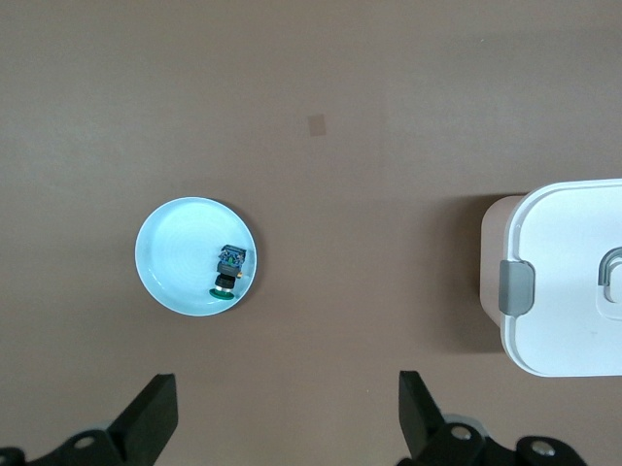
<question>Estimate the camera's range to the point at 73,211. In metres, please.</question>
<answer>0.575</answer>
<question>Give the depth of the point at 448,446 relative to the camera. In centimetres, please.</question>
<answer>9.8</answer>
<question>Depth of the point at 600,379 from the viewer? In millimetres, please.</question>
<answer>607</answer>
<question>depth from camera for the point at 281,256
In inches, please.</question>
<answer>23.0</answer>
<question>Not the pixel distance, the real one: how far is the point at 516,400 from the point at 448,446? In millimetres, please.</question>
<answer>635</answer>
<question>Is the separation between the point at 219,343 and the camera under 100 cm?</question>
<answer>yes</answer>
